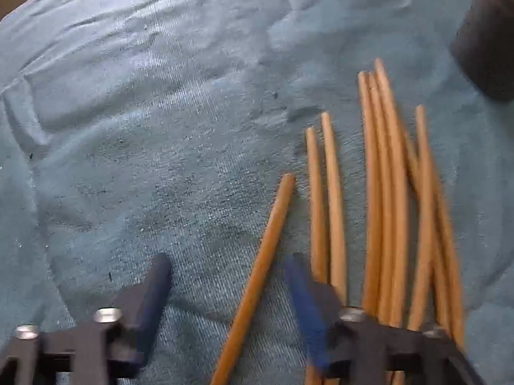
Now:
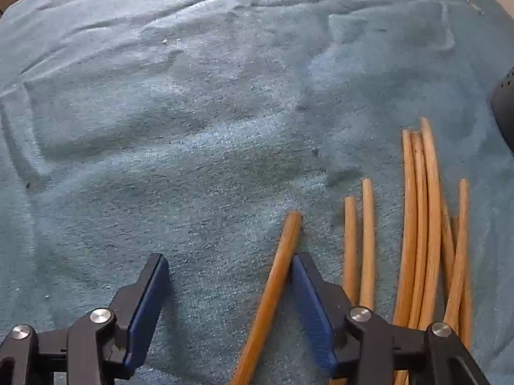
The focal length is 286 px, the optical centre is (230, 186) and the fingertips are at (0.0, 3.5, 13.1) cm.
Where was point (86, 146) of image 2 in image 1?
[80, 116]
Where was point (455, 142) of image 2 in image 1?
[415, 82]
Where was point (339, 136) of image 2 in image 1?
[298, 81]
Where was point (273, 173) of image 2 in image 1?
[240, 116]
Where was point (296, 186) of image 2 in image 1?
[260, 124]
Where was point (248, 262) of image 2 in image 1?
[221, 190]
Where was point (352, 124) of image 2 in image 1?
[311, 72]
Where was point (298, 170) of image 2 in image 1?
[262, 111]
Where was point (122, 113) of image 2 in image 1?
[110, 85]
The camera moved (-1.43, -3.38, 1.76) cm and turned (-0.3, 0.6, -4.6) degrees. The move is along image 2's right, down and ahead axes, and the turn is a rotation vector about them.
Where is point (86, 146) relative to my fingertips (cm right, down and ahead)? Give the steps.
Match in image 1: (80, 116)
Lens distortion: too large to triangulate
Depth by eye: about 15.5 cm
Right of the camera: about -8.7 cm
Down from the camera: about -2.4 cm
From the fingertips = (right, down, depth) - fingertips = (-8.7, -2.4, 15.5) - (0.0, 3.5, 13.1) = (-8.7, -5.9, 2.4) cm
Would the fingertips close on that exact spot? no
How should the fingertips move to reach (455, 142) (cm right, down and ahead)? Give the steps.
Match in image 1: (415, 82)
Lens distortion: too large to triangulate
Depth by eye: about 13.9 cm
Right of the camera: about 14.4 cm
Down from the camera: about -2.8 cm
From the fingertips = (right, down, depth) - fingertips = (14.4, -2.8, 13.9) - (0.0, 3.5, 13.1) = (14.4, -6.3, 0.8) cm
Would the fingertips close on that exact spot? no
